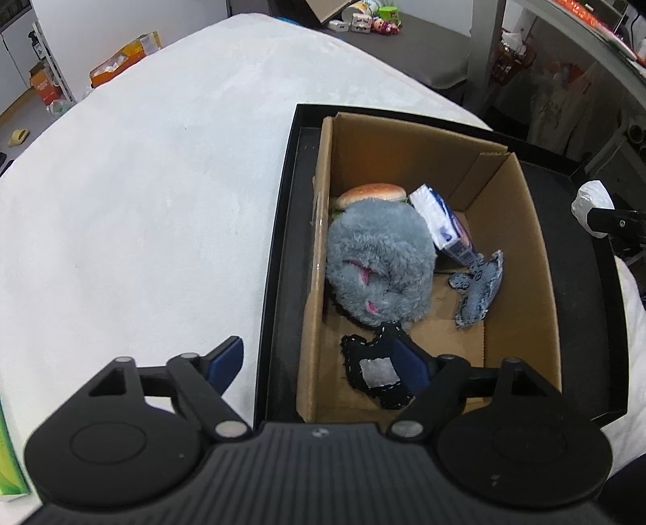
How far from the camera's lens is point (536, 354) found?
0.157 meters

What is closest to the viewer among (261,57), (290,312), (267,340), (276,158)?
(267,340)

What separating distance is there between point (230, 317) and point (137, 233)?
13.8cm

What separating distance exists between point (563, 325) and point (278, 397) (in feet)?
0.984

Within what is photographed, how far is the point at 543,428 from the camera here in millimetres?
49

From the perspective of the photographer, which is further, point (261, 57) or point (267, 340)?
point (261, 57)

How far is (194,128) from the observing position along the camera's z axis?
0.323 metres

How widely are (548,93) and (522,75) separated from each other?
134mm

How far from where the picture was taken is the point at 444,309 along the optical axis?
0.790 feet

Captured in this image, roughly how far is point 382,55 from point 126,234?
53.7 cm

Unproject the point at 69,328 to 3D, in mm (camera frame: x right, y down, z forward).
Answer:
(-254, 59, 221)

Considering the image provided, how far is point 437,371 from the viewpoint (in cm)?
9.4

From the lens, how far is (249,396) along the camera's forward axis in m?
0.213

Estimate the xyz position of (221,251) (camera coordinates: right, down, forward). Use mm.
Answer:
(-88, -17, 257)

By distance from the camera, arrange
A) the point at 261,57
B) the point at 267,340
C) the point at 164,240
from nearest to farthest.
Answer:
the point at 267,340, the point at 164,240, the point at 261,57

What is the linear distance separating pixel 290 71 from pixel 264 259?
0.311m

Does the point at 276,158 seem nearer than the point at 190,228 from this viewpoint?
No

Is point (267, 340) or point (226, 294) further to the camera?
point (226, 294)

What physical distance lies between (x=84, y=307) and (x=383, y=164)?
312mm

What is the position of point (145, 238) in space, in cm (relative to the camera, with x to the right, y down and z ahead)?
(-17.2, -3.1, 26.1)

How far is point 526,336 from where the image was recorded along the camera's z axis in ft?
0.562

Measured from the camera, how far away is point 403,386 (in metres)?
0.189

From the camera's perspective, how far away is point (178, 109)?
341 millimetres
